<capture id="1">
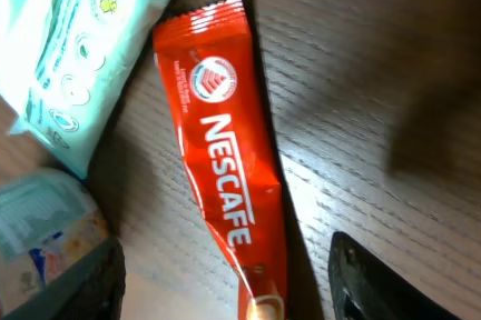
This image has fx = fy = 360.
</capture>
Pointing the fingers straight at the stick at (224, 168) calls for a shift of 0.1 cm to the right and 1.1 cm up.
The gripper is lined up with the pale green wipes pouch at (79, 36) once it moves 4.4 cm to the left and 5.2 cm up.
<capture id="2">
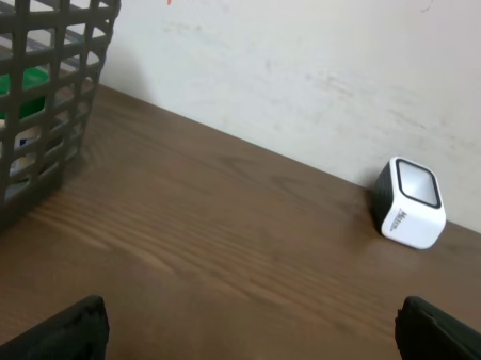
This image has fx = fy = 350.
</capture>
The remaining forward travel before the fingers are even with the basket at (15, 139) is 14.7 cm.
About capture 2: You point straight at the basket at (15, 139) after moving 15.6 cm to the left and 0.4 cm up.
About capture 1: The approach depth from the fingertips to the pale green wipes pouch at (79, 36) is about 4.3 cm.
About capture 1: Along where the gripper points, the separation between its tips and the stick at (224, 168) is 3.2 cm.
